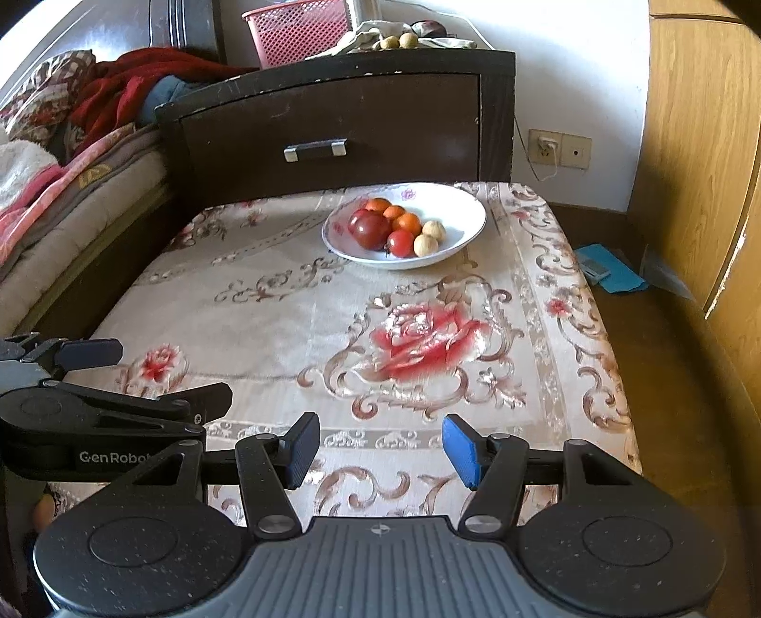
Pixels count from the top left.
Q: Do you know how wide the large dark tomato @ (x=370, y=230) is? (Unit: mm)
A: 38 mm
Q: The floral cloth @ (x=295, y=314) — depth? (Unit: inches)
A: 13.5 in
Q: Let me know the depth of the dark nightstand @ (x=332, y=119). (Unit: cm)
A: 41.9 cm
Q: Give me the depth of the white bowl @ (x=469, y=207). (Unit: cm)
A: 38.6 cm
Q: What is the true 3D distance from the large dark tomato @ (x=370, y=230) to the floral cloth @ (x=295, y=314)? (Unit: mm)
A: 117 mm
